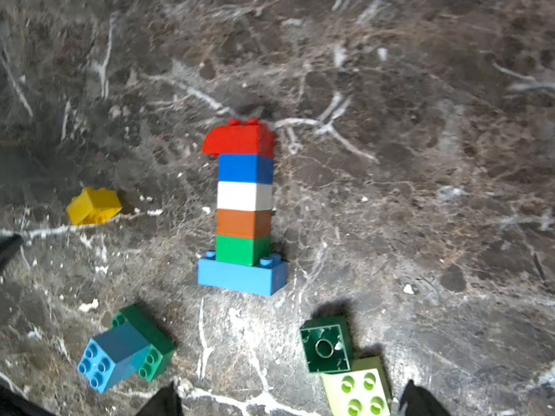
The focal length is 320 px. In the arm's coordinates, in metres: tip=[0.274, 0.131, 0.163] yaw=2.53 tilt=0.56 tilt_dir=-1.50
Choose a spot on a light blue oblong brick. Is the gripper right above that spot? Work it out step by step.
Light blue oblong brick: at (242, 276)
Where the gripper would land: (365, 284)
Error right in the image: about -0.086 m
Error up in the image: about 0.004 m
Image right, in the arm's axes = (cos(yaw), sin(yaw)) = (cos(2.53), sin(2.53)) = (-0.819, 0.574)
Image up, in the arm's axes = (-sin(yaw), cos(yaw)) = (-0.574, -0.819)
Move = error right * image right + error up * image up = -0.086 * (-0.819, 0.574) + 0.004 * (-0.574, -0.819) = (0.068, -0.053) m
Target = tip + move = (0.274, 0.131) + (0.068, -0.053) = (0.342, 0.078) m
Distance to move = sqrt(0.068^2 + (-0.053)^2) = 0.086 m
Lined up (within 0.02 m)? 0.086 >= 0.02, so no
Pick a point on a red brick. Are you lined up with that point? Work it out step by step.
Red brick: at (238, 139)
Where the gripper would land: (365, 284)
Error right in the image: about -0.088 m
Error up in the image: about 0.099 m
Image right, in the arm's axes = (cos(yaw), sin(yaw)) = (cos(2.53), sin(2.53)) = (-0.819, 0.574)
Image up, in the arm's axes = (-sin(yaw), cos(yaw)) = (-0.574, -0.819)
Move = error right * image right + error up * image up = -0.088 * (-0.819, 0.574) + 0.099 * (-0.574, -0.819) = (0.015, -0.132) m
Target = tip + move = (0.274, 0.131) + (0.015, -0.132) = (0.289, -0.001) m
Distance to move = sqrt(0.015^2 + (-0.132)^2) = 0.133 m
Lined up (within 0.02 m)? 0.133 >= 0.02, so no
